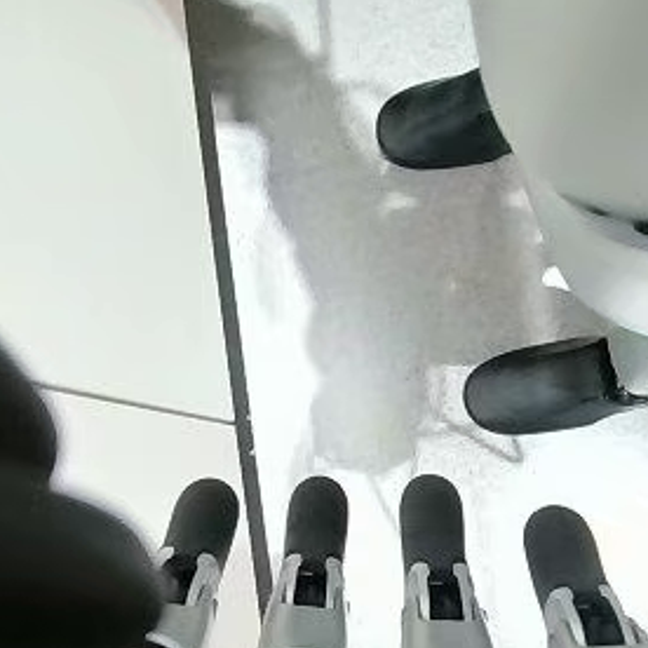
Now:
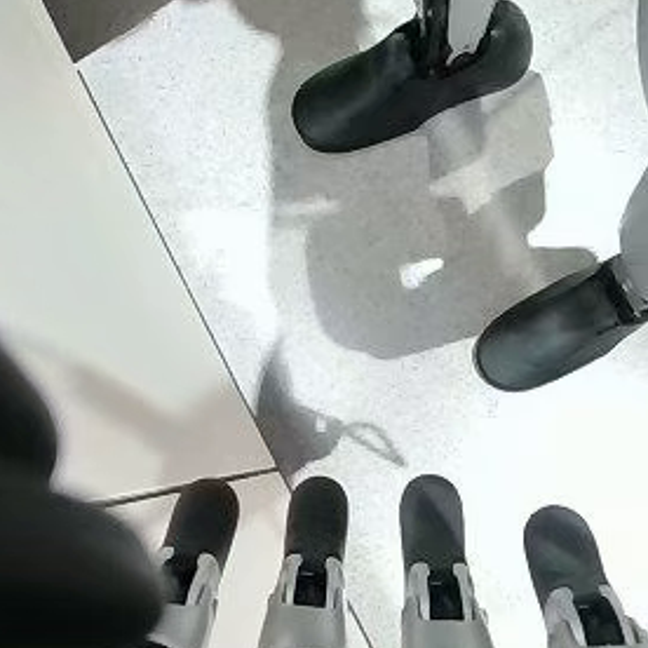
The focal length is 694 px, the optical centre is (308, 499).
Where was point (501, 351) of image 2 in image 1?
[488, 389]
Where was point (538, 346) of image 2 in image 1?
[525, 396]
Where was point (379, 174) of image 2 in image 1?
[436, 184]
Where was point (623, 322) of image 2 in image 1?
[609, 398]
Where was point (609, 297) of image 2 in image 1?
[601, 369]
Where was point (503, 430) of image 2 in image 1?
[469, 465]
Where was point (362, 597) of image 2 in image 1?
hidden
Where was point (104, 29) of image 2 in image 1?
out of view
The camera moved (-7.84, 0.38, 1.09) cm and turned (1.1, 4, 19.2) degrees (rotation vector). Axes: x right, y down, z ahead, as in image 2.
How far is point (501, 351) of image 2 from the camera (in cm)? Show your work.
In image 1: (488, 389)
Lens distortion: small
Without the rotation = (488, 389) rotated by (-1.1, -4, -19.2) degrees = (395, 360)
Disparity in x = 395 - 501 = -106 px
Pixels from centre = 395 - 308 = 87 px
Depth = (focal length * move right - pixels from centre * move ahead) / disparity = (694 * (-7.84) - 87 * 1.09) / (-106) = (-5440.96 - 94.83) / (-106) = -5535.79 / (-106) = 52.2 cm
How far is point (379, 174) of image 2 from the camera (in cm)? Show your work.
In image 1: (436, 184)
Lens distortion: small
Without the rotation = (436, 184) rotated by (-1.1, -4, -19.2) degrees = (280, 185)
Disparity in x = 280 - 379 = -99 px
Pixels from centre = 280 - 308 = -28 px
Depth = (focal length * move right - pixels from centre * move ahead) / disparity = (694 * (-7.84) - (-28) * 1.09) / (-99) = (-5440.96 - (-30.52)) / (-99) = -5410.44 / (-99) = 54.7 cm
